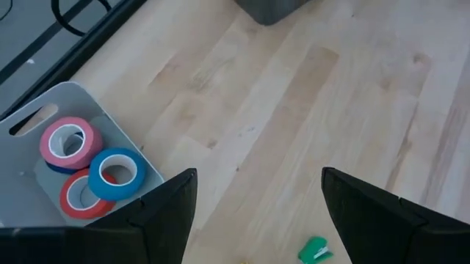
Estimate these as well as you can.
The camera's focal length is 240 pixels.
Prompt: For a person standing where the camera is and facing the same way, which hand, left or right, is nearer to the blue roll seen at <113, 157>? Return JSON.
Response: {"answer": "left"}

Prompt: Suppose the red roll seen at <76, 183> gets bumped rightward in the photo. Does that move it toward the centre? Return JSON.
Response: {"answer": "yes"}

